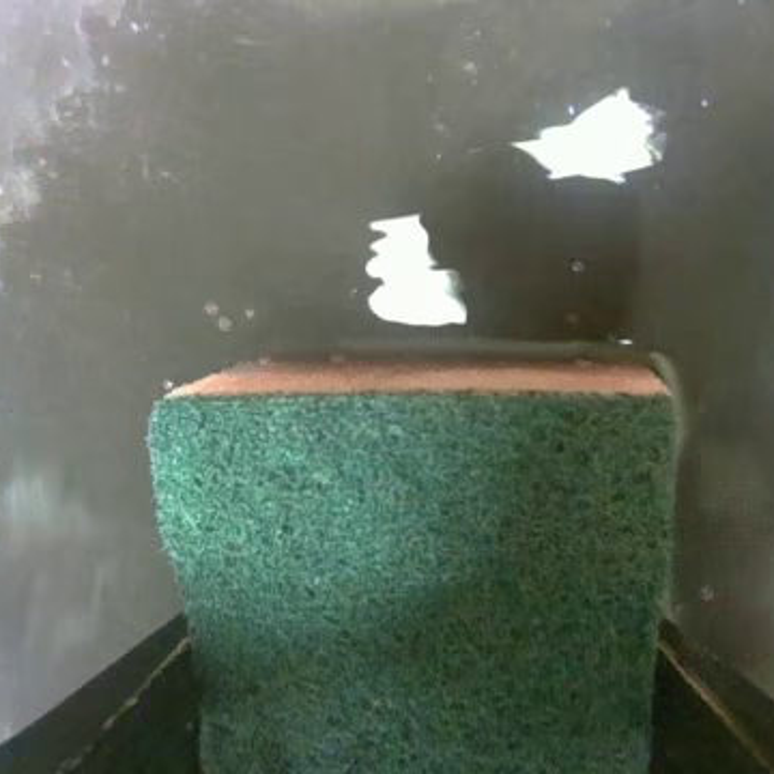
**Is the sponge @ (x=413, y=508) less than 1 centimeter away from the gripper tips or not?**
Nope

